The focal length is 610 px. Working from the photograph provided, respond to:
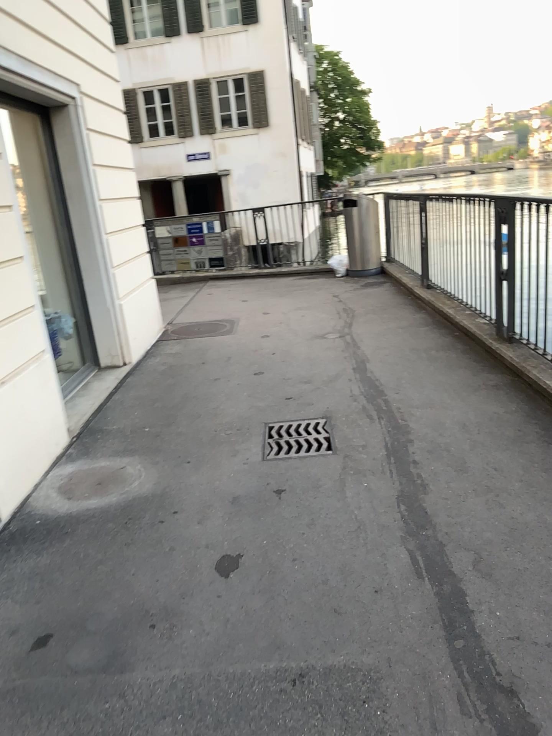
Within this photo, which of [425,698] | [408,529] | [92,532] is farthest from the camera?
[92,532]

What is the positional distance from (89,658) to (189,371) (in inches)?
125

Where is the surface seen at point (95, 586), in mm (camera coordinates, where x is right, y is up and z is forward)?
(-683, -827, 2299)

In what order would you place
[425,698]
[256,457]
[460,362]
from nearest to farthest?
[425,698] → [256,457] → [460,362]

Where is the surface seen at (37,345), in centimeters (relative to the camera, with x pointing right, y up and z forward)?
(-134, 12, 343)

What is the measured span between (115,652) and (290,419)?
202cm

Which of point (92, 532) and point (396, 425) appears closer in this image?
point (92, 532)

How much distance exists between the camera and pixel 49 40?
4.28 metres

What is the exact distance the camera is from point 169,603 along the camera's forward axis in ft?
7.09

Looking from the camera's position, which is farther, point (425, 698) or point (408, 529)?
point (408, 529)

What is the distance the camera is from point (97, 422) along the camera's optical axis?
3.99 m

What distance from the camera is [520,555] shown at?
87.0 inches

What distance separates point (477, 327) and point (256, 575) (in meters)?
3.38

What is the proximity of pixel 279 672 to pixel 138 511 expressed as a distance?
1228 millimetres

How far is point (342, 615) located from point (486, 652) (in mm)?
455

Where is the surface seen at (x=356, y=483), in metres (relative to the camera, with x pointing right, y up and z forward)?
(0.38, -0.55, 2.90)

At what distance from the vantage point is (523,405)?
139 inches

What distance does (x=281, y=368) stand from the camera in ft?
15.9

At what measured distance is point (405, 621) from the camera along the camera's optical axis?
6.39 ft

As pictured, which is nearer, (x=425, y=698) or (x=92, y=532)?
(x=425, y=698)

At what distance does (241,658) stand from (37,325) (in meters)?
2.29

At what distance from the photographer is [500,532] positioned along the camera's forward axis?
2.37m

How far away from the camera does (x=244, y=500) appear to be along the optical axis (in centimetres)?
285
